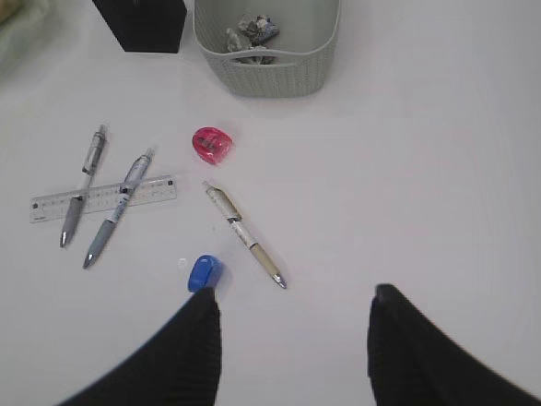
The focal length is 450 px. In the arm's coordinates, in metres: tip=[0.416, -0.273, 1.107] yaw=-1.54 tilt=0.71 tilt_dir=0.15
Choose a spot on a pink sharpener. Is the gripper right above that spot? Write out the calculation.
Pink sharpener: at (212, 143)
Where the gripper would land: (319, 322)
Error right in the picture: about -0.116 m
Error up in the picture: about 0.196 m
Picture right, in the arm's axes = (cos(yaw), sin(yaw)) = (cos(-1.54), sin(-1.54)) = (0.031, -1.000)
Picture up, in the arm's axes = (-sin(yaw), cos(yaw)) = (1.000, 0.031)
Move = error right * picture right + error up * picture up = -0.116 * (0.031, -1.000) + 0.196 * (1.000, 0.031) = (0.192, 0.122) m
Goal = tip + move = (0.416, -0.273) + (0.192, 0.122) = (0.608, -0.151) m
Length of the move = sqrt(0.192^2 + 0.122^2) = 0.227 m
Lined up (within 0.02 m)? 0.227 >= 0.02, so no
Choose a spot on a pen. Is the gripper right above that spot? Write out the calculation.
Pen: at (216, 194)
Where the gripper would land: (319, 322)
Error right in the picture: about -0.110 m
Error up in the picture: about 0.136 m
Picture right, in the arm's axes = (cos(yaw), sin(yaw)) = (cos(-1.54), sin(-1.54)) = (0.031, -1.000)
Picture up, in the arm's axes = (-sin(yaw), cos(yaw)) = (1.000, 0.031)
Move = error right * picture right + error up * picture up = -0.110 * (0.031, -1.000) + 0.136 * (1.000, 0.031) = (0.133, 0.114) m
Goal = tip + move = (0.416, -0.273) + (0.133, 0.114) = (0.549, -0.159) m
Length of the move = sqrt(0.133^2 + 0.114^2) = 0.175 m
Lined up (within 0.02 m)? 0.175 >= 0.02, so no
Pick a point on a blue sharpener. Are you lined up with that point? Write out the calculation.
Blue sharpener: at (207, 269)
Where the gripper would land: (319, 322)
Error right in the picture: about -0.106 m
Error up in the picture: about 0.050 m
Picture right, in the arm's axes = (cos(yaw), sin(yaw)) = (cos(-1.54), sin(-1.54)) = (0.031, -1.000)
Picture up, in the arm's axes = (-sin(yaw), cos(yaw)) = (1.000, 0.031)
Move = error right * picture right + error up * picture up = -0.106 * (0.031, -1.000) + 0.050 * (1.000, 0.031) = (0.047, 0.108) m
Goal = tip + move = (0.416, -0.273) + (0.047, 0.108) = (0.463, -0.165) m
Length of the move = sqrt(0.047^2 + 0.108^2) = 0.118 m
Lined up (within 0.02 m)? 0.118 >= 0.02, so no
